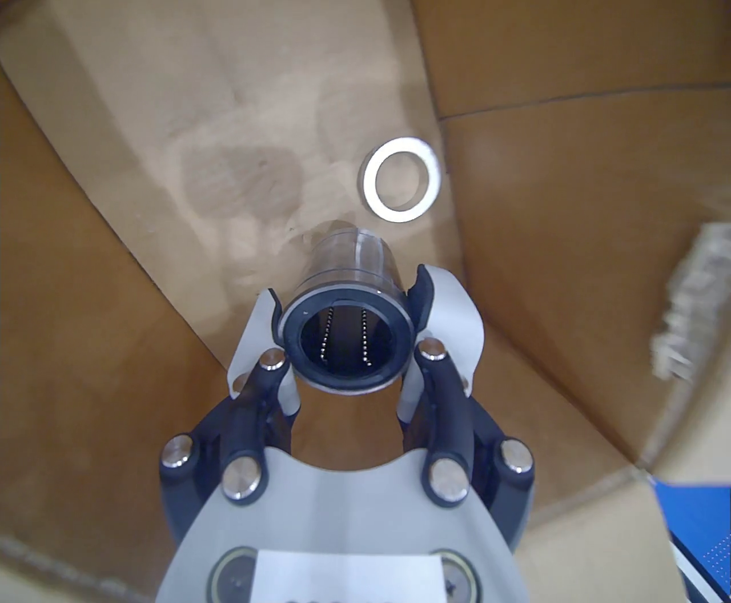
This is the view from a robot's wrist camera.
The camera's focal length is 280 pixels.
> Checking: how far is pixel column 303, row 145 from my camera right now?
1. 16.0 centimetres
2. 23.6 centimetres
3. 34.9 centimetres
1
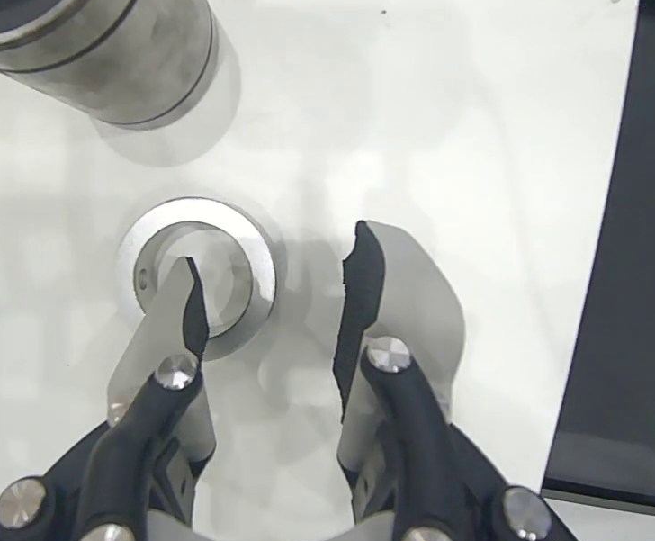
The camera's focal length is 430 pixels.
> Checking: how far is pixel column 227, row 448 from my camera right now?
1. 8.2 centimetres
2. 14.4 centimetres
2
